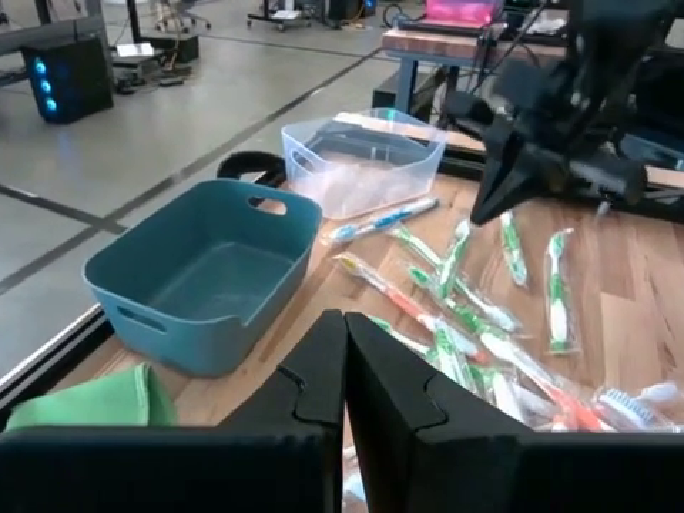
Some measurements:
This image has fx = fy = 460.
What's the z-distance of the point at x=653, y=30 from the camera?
Depth: 0.340 m.
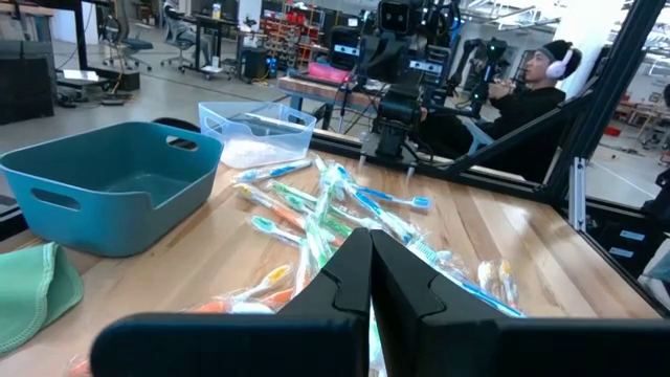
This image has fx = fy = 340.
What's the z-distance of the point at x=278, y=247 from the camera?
Depth: 0.401 m.
